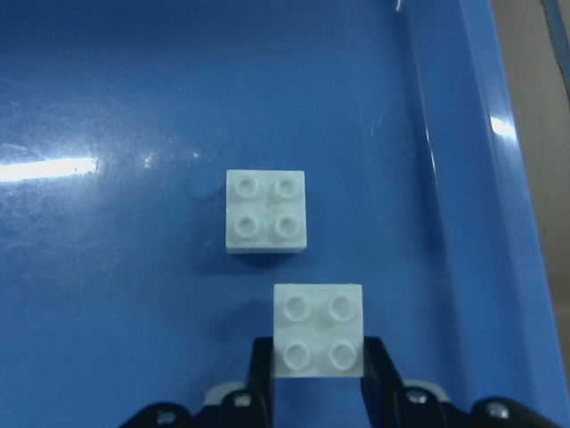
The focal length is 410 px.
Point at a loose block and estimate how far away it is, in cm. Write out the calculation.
Position in the image: (264, 212)
Opposite edges: (226, 211), (305, 211)
Apparent size = 305 - 226 = 79 px
True size ≈ 3.1 cm
Depth = focal length * true size / apparent size = 410 * 3.1 / 79 = 16.1 cm
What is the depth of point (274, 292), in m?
0.15
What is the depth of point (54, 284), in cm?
16.8
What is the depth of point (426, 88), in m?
0.20
